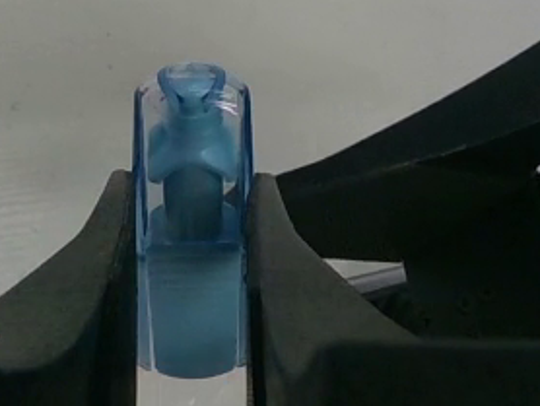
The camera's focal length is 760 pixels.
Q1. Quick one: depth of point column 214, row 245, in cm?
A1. Looks like 13.4 cm.

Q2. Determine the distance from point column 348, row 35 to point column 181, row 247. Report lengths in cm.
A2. Looks like 34.4 cm.

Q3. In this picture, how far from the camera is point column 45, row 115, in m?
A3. About 0.336 m from the camera.

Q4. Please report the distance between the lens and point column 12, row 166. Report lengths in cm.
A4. That's 33.0 cm.

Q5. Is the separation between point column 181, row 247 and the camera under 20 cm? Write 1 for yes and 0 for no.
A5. 1

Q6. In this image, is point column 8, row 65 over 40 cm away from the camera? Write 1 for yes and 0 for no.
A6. 0

